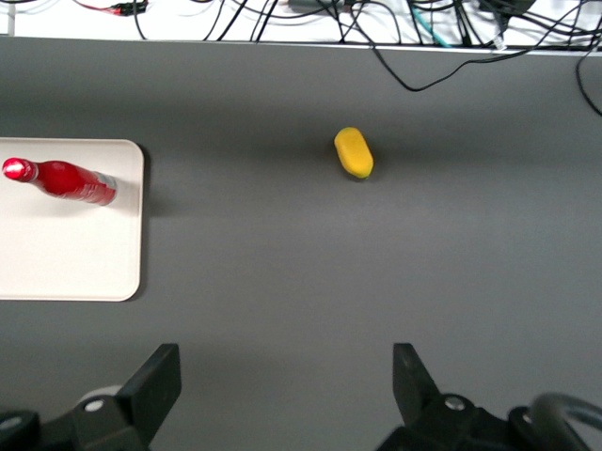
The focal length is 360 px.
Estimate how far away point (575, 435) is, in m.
0.082
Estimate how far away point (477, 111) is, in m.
0.625
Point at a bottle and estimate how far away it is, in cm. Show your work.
Position in the image: (61, 178)
Edges: (54, 196), (65, 162)
Apparent span = sqrt((65 - 54)^2 + (196 - 162)^2) = 36 px
Actual span ≈ 4.7 cm
Depth = focal length * actual span / apparent span = 360 * 4.7 / 36 = 47.0 cm
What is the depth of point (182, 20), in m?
0.622
